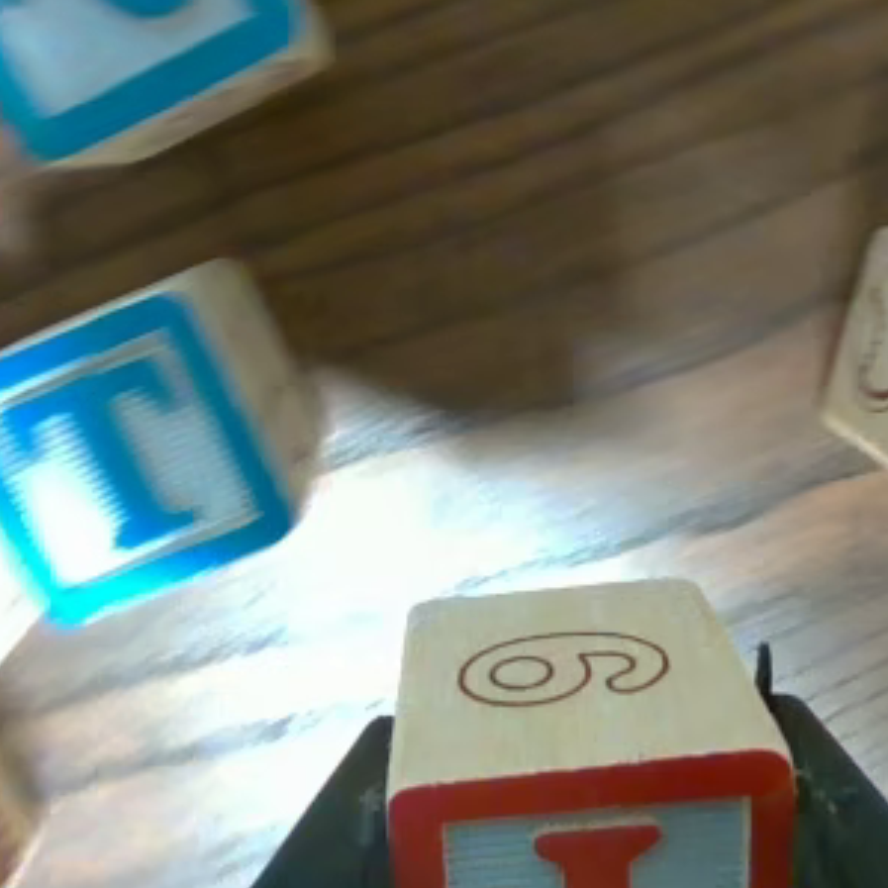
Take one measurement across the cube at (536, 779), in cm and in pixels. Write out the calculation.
Actual span: about 3.0 cm
Edge pixels: (390, 779), (791, 779)
Span in pixels = 791 - 390 = 401 px
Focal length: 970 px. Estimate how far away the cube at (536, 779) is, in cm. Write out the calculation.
Depth = focal length * actual span / span in pixels = 970 * 3.0 / 401 = 7.3 cm
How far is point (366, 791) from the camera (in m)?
0.077
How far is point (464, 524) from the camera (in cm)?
14.1
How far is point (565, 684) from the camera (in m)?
0.081
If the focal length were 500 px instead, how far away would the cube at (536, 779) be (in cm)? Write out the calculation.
Depth = focal length * actual span / span in pixels = 500 * 3.0 / 401 = 3.7 cm
